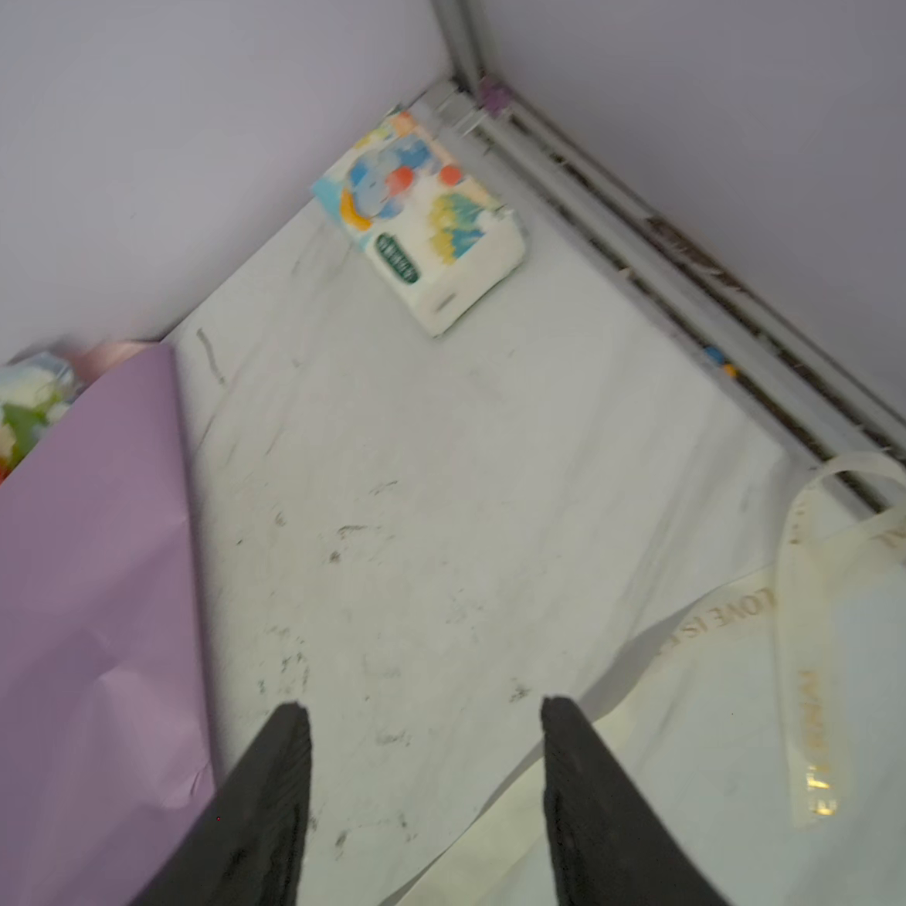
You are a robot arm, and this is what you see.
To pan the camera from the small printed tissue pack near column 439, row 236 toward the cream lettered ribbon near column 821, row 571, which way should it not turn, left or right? Left.
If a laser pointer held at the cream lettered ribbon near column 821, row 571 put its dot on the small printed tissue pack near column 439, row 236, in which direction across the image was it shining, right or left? Left.
